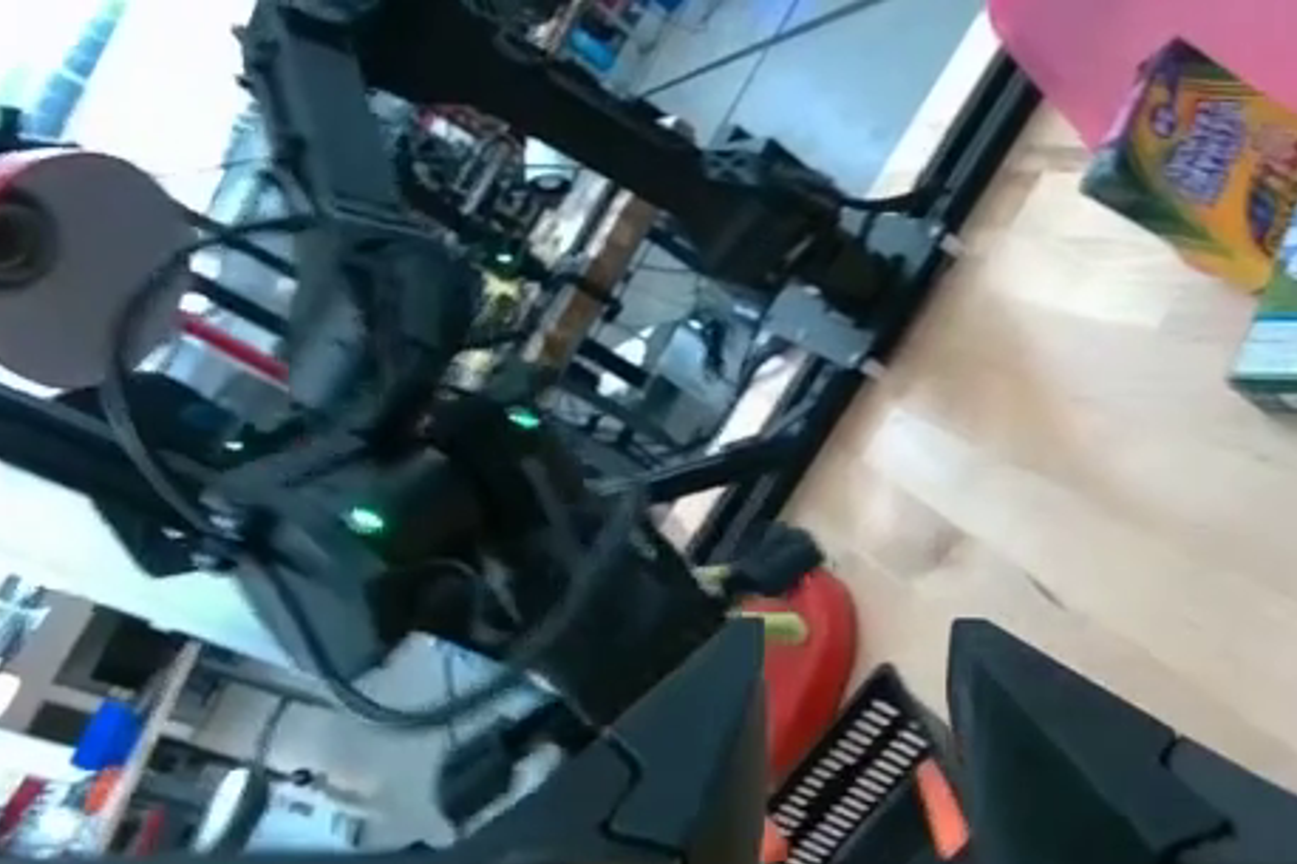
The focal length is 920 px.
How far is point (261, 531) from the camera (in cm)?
31.0
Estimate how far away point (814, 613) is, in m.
0.570
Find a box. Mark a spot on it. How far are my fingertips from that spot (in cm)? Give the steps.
Where the fingertips would meet: pixel (873, 663), depth: about 10.9 cm
Box: pixel (1204, 160), depth: about 39.4 cm
Forward = object depth - fingertip depth = 39.4 - 10.9 = 28.5 cm
Right of the fingertips: about 17.1 cm
Down from the fingertips: about -16.7 cm
Total distance = sqrt(forward^2 + right^2 + down^2) = sqrt(28.5^2 + 17.1^2 + (-16.7)^2) = 37.2 cm
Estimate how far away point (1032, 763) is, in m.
0.081
